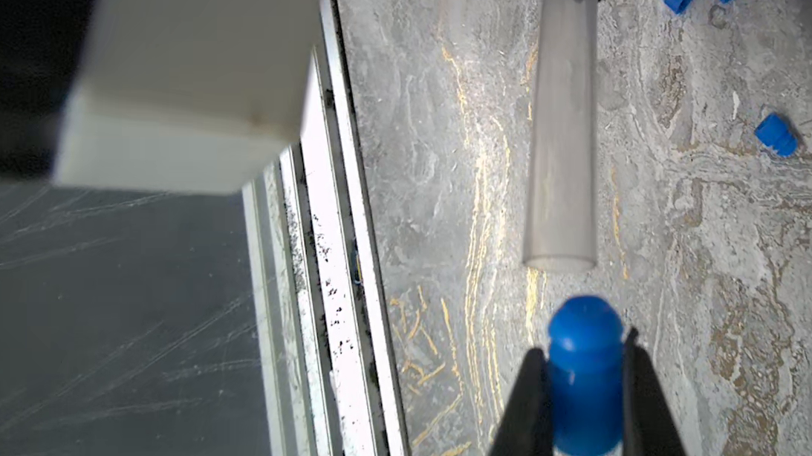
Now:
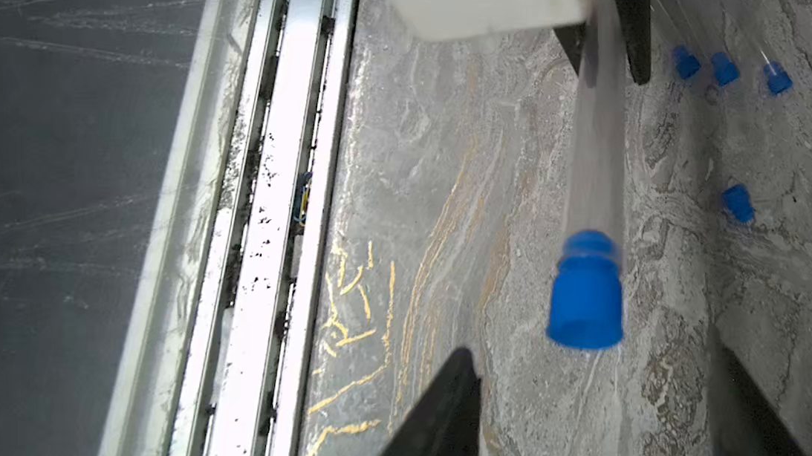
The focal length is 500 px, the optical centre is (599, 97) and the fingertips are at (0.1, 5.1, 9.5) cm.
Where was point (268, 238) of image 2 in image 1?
[339, 305]
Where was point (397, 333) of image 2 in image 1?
[464, 362]
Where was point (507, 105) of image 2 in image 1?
[503, 114]
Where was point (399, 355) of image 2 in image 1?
[470, 381]
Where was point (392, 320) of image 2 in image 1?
[456, 351]
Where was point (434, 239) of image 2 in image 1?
[471, 267]
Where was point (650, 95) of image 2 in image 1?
[646, 46]
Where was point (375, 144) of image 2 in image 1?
[397, 195]
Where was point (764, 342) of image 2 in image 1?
out of view
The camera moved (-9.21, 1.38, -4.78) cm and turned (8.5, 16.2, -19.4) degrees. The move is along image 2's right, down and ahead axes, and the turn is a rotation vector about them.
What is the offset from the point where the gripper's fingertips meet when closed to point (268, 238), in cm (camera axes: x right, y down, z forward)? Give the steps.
Same point in image 1: (339, 305)
Lens distortion: small
With the camera's turn undone = (339, 305) rotated by (-8.5, -16.2, 19.4) degrees = (-4, 302)
Disparity in x = -4 − 268 = -272 px
Pixels from centre = -4 − 599 = -603 px
Depth = (focal length × move right − pixels from centre × move ahead) ÷ disparity = (500 × (-9.21) − (-603) × (-4.78)) ÷ (-272) = (-4605 − 2882.34) ÷ (-272) = -7487.34 ÷ (-272) = 27.5 cm
Right of the camera ≈ -18.2 cm
Down from the camera ≈ 7.2 cm
From the fingertips = (right, down, depth) − fingertips = (-18.2, 7.2, 27.5) − (0.1, 5.1, 9.5) = (-18.3, 2.1, 18.0) cm
Is that point where the fingertips would close? no
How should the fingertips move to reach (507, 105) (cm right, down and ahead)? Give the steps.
Same point in image 1: (503, 114)
Lens distortion: small
With the camera's turn undone = (503, 114) rotated by (-8.5, -16.2, 19.4) degrees = (330, 131)
Disparity in x = 330 − 507 = -177 px
Pixels from centre = 330 − 599 = -269 px
Depth = (focal length × move right − pixels from centre × move ahead) ÷ disparity = (500 × (-9.21) − (-269) × (-4.78)) ÷ (-177) = (-4605 − 1285.82) ÷ (-177) = -5890.82 ÷ (-177) = 33.3 cm
Right of the camera = (x − centre x) × depth ÷ focal length = (507 − 599) × 33.3 ÷ 500 = -6.1 cm
Down from the camera = (y − centre y) × depth ÷ focal length = (105 − 97) × 33.3 ÷ 500 = 0.5 cm
From the fingertips = (right, down, depth) − fingertips = (-6.1, 0.5, 33.3) − (0.1, 5.1, 9.5) = (-6.2, -4.6, 23.8) cm
Is that point where the fingertips would close? no
